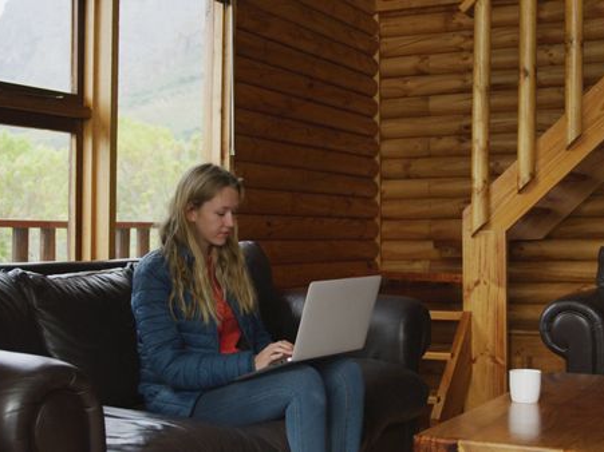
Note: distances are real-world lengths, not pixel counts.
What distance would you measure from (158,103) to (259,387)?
2.14 metres

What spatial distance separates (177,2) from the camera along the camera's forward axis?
4883mm

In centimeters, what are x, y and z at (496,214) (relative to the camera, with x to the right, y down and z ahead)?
(99, -6, 533)

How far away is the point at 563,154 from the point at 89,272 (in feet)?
8.89

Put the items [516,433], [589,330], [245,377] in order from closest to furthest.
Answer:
[516,433] → [245,377] → [589,330]

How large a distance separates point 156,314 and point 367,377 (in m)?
0.82

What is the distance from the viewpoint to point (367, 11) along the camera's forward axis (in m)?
6.71

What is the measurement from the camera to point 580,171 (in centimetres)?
566

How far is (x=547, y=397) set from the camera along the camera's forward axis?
2.96 m

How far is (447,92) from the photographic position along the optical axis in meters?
6.68

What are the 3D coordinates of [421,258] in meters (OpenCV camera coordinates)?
(0.77, 0.21, 6.75)

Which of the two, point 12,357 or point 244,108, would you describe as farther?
point 244,108

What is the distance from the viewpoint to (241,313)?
3.33 metres

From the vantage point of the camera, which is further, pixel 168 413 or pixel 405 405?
pixel 405 405

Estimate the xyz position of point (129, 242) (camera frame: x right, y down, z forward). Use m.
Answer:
(-0.76, 0.07, 4.57)

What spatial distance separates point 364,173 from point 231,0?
1.88m

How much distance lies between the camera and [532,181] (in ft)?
17.2

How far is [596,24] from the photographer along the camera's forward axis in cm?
624

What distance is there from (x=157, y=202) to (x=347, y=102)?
2.04 m

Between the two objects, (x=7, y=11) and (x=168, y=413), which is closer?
(x=168, y=413)

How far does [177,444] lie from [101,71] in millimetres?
2146

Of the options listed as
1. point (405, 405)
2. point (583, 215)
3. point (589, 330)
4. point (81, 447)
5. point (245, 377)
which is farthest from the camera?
point (583, 215)

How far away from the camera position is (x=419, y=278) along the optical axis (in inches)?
255
